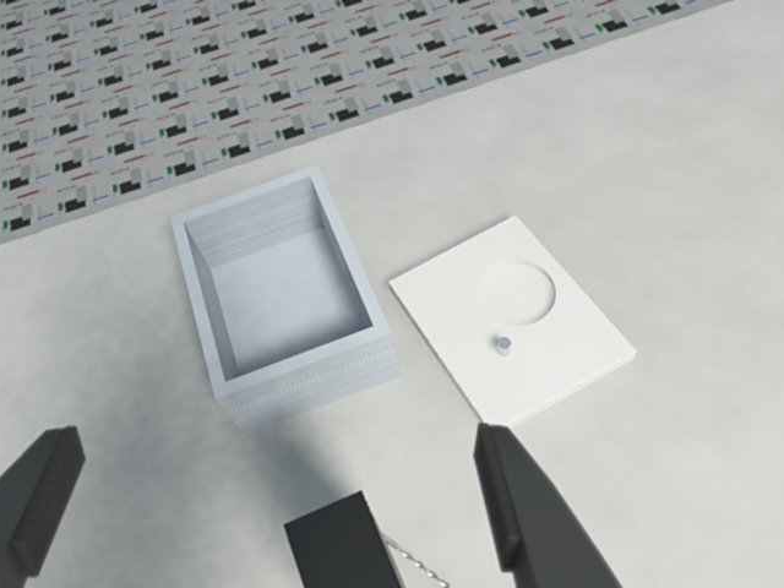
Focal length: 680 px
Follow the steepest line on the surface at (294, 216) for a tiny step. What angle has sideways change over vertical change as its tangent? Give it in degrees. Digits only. 0
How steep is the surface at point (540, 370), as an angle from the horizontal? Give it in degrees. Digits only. 0
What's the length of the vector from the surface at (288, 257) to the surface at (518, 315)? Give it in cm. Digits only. 17
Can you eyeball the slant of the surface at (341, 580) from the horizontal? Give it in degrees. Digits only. 0
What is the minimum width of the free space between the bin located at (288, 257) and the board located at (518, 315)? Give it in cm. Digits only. 2
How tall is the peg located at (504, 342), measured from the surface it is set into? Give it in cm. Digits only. 1
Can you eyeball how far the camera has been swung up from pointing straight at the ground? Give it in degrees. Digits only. 32
